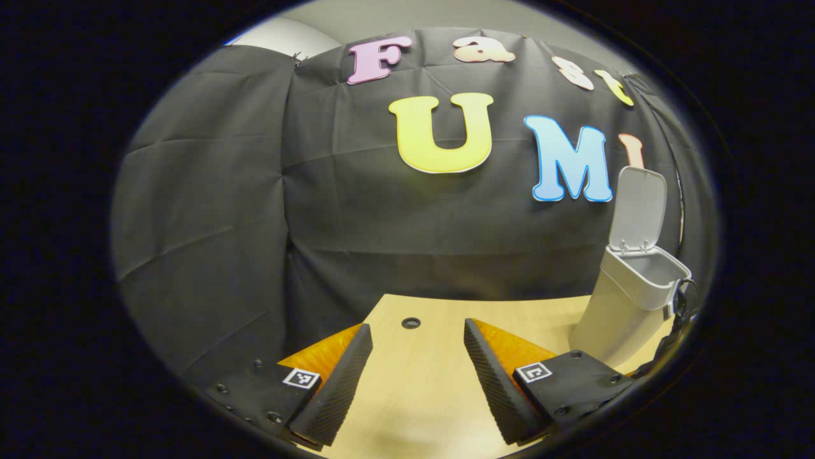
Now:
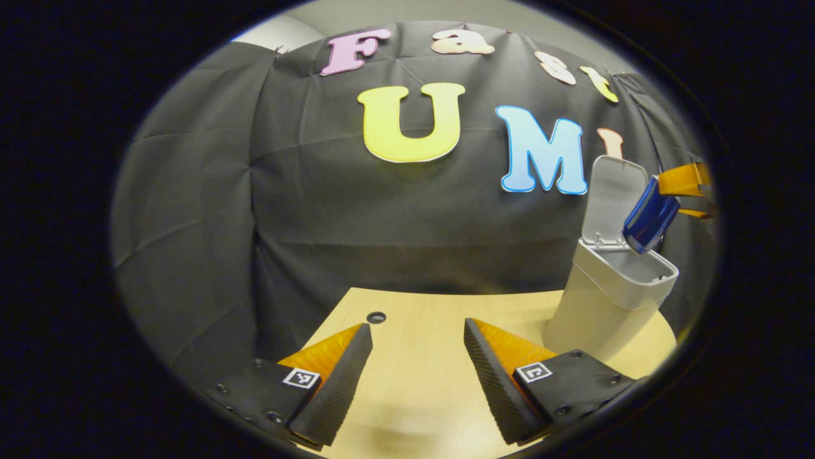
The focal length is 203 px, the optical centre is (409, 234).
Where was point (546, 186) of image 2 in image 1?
[574, 194]
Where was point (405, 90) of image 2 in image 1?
[435, 101]
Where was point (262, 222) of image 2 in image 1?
[295, 230]
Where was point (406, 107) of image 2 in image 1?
[437, 117]
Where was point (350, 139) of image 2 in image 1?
[384, 149]
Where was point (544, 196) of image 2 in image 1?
[572, 204]
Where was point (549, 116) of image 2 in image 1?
[573, 124]
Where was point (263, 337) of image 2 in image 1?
[290, 342]
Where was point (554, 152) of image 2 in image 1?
[581, 160]
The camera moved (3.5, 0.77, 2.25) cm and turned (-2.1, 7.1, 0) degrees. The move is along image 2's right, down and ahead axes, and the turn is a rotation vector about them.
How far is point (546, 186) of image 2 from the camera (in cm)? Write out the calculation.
In image 1: (574, 194)
Lens distortion: too large to triangulate
Depth ≈ 55.5 cm
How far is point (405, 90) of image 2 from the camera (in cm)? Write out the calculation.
In image 1: (435, 101)
Lens distortion: too large to triangulate
Depth ≈ 55.1 cm
